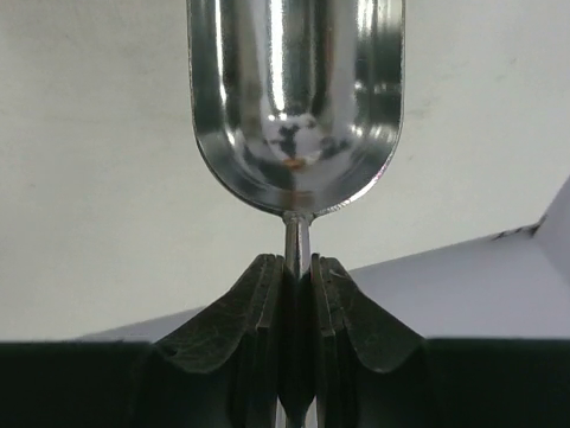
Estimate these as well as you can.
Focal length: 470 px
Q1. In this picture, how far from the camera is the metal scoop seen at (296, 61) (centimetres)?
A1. 12.1

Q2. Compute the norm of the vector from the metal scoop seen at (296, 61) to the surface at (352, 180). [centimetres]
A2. 3.5

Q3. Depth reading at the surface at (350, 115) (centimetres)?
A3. 12.5

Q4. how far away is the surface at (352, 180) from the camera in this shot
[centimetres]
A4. 12.7

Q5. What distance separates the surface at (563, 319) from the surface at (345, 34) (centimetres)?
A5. 58.9

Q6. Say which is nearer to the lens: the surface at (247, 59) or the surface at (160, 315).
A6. surface at (247, 59)

